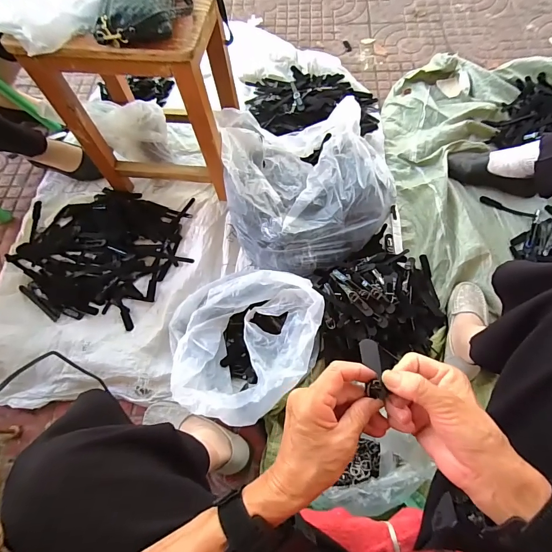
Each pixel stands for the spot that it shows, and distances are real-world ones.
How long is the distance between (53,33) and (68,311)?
0.521 metres

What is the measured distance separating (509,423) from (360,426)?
0.193m

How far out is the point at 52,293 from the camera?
80.2 cm

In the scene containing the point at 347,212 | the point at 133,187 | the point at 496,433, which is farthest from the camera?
the point at 133,187

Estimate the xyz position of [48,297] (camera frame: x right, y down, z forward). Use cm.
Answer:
(-50.8, 4.8, 79.8)

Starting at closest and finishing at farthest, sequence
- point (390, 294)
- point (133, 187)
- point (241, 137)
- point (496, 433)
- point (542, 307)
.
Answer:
point (496, 433)
point (542, 307)
point (390, 294)
point (241, 137)
point (133, 187)

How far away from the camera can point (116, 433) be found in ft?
1.124

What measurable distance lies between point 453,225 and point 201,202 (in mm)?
623

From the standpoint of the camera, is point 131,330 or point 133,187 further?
point 133,187

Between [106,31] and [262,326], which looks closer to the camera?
[106,31]

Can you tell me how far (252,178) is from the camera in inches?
29.76

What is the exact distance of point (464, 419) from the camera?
24.9cm

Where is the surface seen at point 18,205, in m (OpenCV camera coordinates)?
(-0.662, -0.183, 0.924)

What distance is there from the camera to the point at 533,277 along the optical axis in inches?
17.51

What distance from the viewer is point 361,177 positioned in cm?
71.2

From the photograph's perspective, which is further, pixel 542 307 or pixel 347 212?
pixel 347 212

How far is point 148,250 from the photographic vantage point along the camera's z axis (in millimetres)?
836

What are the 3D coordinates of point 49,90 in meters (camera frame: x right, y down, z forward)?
(-0.411, -0.339, 0.650)

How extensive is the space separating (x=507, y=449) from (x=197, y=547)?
23.8cm

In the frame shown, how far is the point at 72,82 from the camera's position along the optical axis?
3.613 feet

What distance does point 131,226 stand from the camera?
847mm

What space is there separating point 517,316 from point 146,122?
0.794 metres

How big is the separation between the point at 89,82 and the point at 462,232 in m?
1.202
